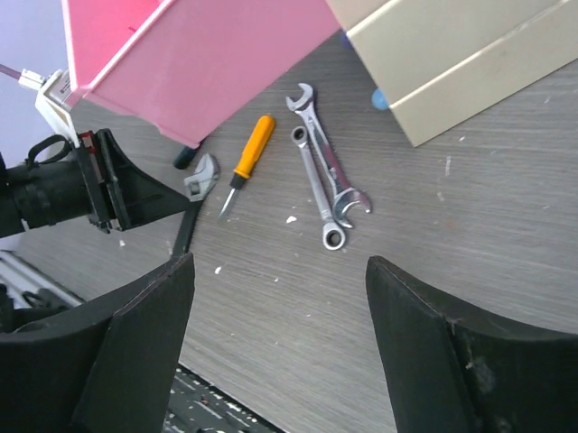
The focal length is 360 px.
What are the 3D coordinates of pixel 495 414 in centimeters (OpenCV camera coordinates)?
(3.8, 3.5, 6.3)

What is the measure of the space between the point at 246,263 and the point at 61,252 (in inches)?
15.35

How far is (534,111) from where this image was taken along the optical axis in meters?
0.268

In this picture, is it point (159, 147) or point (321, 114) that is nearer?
point (321, 114)

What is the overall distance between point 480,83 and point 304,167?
173mm

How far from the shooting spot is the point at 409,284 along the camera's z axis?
107mm

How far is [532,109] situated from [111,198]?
36.9 centimetres

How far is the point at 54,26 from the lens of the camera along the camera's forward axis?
69.4cm

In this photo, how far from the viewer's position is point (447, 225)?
0.935 ft

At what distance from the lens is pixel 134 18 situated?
227 millimetres

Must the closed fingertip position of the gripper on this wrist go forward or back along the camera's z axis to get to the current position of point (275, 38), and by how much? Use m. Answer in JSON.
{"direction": "forward", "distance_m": 0.020}

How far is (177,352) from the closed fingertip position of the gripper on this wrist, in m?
0.052

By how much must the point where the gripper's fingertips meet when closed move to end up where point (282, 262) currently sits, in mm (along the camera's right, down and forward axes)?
(0, 24, 210)

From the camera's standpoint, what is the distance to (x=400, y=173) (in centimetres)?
31.4

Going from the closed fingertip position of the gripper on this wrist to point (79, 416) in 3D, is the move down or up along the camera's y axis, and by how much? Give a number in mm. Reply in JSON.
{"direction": "down", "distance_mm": 21}

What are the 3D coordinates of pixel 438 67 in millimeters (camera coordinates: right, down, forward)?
(96, -96, 219)

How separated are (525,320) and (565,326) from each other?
0.022 meters

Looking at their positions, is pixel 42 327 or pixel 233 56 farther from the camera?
pixel 233 56

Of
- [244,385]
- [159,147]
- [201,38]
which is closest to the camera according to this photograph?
[201,38]

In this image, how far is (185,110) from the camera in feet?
0.627

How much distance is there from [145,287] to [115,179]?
27.1cm

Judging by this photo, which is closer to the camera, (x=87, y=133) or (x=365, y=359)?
(x=365, y=359)

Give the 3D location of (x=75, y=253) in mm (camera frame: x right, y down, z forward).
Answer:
(-336, 54, 566)

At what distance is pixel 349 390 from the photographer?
0.300 m

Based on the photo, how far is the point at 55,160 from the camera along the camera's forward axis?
33.3 cm

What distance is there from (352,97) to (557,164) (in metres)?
0.183

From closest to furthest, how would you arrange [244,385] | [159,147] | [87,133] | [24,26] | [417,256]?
[417,256], [87,133], [244,385], [159,147], [24,26]
